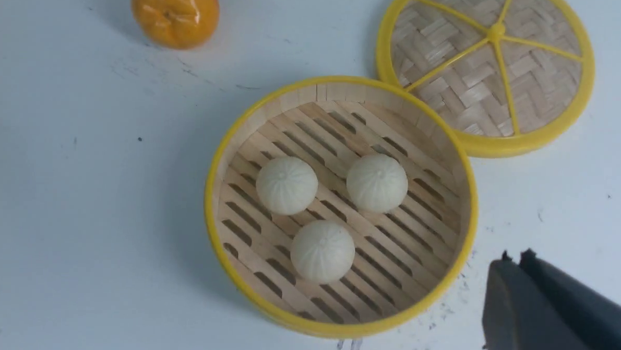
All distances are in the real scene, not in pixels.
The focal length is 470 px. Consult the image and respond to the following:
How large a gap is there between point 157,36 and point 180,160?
122 millimetres

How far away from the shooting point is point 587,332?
8.0 cm

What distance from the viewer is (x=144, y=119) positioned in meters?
0.484

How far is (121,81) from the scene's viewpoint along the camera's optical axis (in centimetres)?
50.0

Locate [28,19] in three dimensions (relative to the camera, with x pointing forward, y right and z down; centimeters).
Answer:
(53.3, -30.8, -17.0)

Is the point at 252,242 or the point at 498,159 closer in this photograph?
the point at 252,242

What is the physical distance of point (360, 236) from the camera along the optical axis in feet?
1.329

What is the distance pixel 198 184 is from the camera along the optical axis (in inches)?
17.97

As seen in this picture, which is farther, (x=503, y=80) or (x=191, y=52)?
(x=191, y=52)

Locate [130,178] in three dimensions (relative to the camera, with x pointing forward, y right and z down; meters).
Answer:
(0.461, -0.172, 0.003)

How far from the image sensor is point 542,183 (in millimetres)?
444

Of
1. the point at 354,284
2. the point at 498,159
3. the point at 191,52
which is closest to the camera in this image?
the point at 354,284

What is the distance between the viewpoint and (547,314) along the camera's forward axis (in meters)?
0.085

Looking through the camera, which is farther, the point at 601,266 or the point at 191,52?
the point at 191,52

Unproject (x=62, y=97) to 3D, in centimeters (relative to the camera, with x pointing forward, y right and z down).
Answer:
(49.6, -25.2, -7.8)

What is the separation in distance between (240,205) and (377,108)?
155 mm

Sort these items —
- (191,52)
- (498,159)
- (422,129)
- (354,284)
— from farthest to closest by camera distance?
(191,52), (498,159), (422,129), (354,284)

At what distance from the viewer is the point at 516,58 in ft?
1.486

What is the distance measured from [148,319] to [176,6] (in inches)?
11.18

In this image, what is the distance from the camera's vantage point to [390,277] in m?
0.394

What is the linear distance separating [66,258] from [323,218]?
23.4 cm

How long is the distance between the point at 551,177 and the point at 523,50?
126 millimetres

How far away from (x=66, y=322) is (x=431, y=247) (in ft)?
1.048
